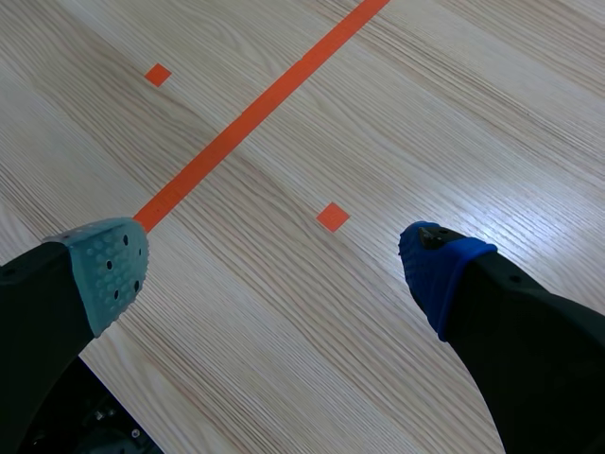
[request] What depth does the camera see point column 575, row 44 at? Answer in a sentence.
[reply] The camera is 35.4cm from point column 575, row 44.
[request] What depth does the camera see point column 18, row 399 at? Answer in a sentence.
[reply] The camera is 7.4cm from point column 18, row 399.
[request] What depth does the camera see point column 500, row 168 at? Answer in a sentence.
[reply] The camera is 31.6cm from point column 500, row 168.
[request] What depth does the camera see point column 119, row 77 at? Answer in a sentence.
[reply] The camera is 34.9cm from point column 119, row 77.
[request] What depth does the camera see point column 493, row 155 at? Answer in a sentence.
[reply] The camera is 32.0cm from point column 493, row 155.
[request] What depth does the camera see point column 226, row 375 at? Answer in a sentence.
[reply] The camera is 26.9cm from point column 226, row 375.
